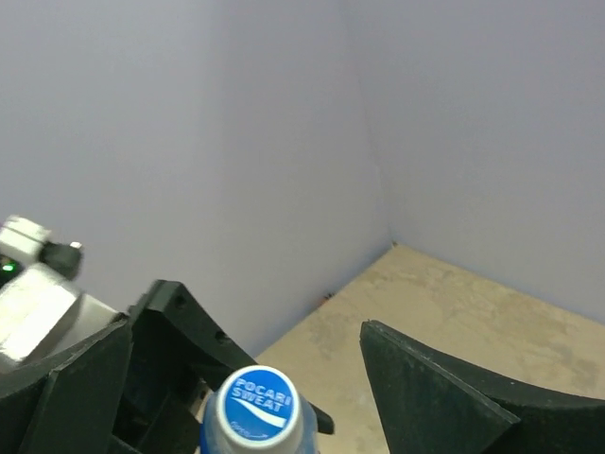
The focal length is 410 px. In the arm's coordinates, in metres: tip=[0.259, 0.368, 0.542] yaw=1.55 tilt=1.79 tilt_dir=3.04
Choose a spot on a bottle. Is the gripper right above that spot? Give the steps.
Bottle: at (260, 420)
Where the gripper would land: (294, 432)
Offset right in the picture ≈ -0.014 m
Offset up in the picture ≈ 0.008 m
Picture right, in the arm's axes = (cos(yaw), sin(yaw)) = (cos(1.55), sin(1.55)) = (0.021, 1.000)
Picture up, in the arm's axes = (-sin(yaw), cos(yaw)) = (-1.000, 0.021)
Move = offset right * picture right + offset up * picture up = -0.014 * (0.021, 1.000) + 0.008 * (-1.000, 0.021) = (-0.008, -0.014) m
Target = tip + move = (0.259, 0.368) + (-0.008, -0.014) = (0.251, 0.354) m
Length of the move = sqrt((-0.008)^2 + (-0.014)^2) = 0.016 m
Lined up (within 0.02 m)? 0.016 < 0.02, so yes
